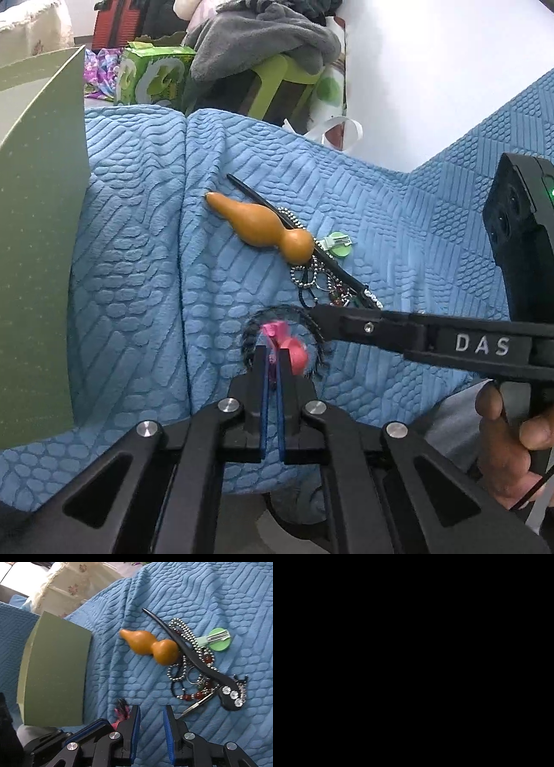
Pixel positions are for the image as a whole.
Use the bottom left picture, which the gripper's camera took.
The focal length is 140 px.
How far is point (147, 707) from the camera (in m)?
0.160
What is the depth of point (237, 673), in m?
0.120
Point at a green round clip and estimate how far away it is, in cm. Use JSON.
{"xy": [220, 640], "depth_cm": 12.4}
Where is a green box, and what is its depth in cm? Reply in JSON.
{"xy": [56, 669], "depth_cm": 18.1}
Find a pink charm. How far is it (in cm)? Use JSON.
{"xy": [120, 711], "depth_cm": 17.1}
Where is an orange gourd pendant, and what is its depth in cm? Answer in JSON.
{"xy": [153, 647], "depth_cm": 14.5}
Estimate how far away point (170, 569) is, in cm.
18.5
